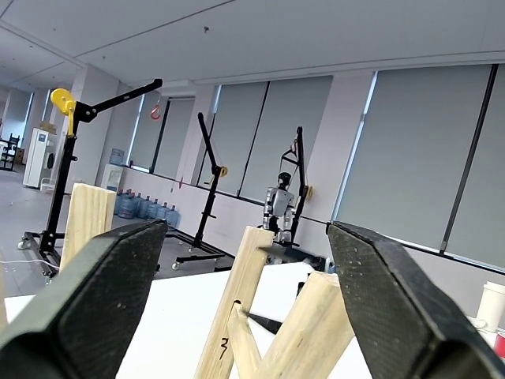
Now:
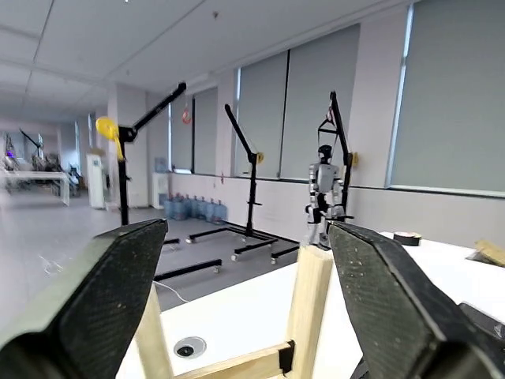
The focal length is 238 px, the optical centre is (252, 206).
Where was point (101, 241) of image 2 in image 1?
on the gripper
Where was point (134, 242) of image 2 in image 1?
on the gripper
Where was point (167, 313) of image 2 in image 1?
hidden
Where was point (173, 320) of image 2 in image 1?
hidden
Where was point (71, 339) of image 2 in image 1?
on the gripper
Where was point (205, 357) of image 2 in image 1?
hidden
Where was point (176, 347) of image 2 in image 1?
hidden
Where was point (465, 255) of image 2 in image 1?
hidden
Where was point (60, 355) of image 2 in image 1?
on the gripper
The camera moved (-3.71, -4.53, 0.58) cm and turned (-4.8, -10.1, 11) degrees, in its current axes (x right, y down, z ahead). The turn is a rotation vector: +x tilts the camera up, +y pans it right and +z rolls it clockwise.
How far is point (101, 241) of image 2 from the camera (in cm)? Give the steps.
In image 1: it moves with the camera, so can't triangulate
Depth ≈ 6.8 cm
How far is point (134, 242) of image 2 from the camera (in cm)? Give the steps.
In image 1: it moves with the camera, so can't triangulate
Depth ≈ 7.5 cm
